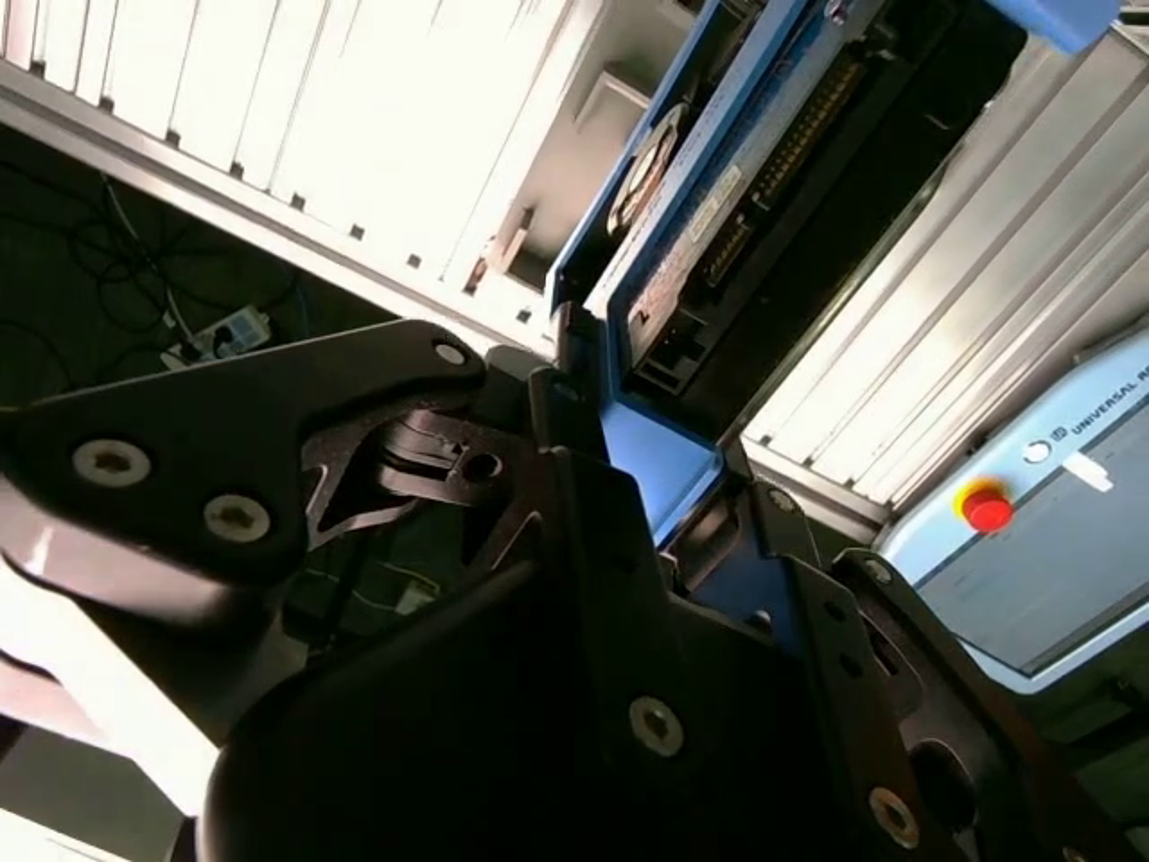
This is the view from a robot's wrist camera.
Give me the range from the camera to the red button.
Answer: 48.5cm
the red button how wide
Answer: 3.0cm
